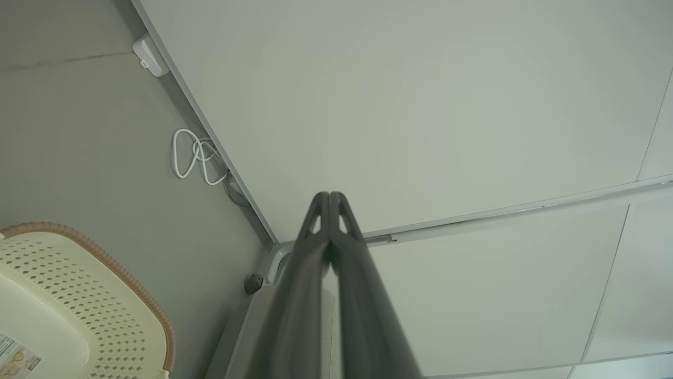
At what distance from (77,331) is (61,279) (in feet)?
0.341

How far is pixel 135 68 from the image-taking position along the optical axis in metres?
0.620

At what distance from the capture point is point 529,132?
668mm

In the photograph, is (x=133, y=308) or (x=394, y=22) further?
(x=394, y=22)

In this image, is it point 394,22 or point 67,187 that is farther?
point 394,22

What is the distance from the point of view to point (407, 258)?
37.29 inches

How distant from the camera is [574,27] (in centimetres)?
53.0

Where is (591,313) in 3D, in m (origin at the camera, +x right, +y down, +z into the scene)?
(1.048, 0.546, 0.990)

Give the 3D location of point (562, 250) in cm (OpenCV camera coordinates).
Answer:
(77.3, 23.5, 84.4)

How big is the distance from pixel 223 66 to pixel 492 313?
132.6 cm

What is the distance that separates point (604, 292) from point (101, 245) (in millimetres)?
1577

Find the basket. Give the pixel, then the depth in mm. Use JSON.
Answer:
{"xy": [79, 294], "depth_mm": 360}

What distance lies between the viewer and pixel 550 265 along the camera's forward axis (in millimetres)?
882

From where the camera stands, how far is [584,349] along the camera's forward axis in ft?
3.661

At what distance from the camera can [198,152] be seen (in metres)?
0.770

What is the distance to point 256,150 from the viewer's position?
765 mm

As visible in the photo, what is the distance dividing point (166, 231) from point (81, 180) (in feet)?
0.682

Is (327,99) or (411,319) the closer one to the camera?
(327,99)
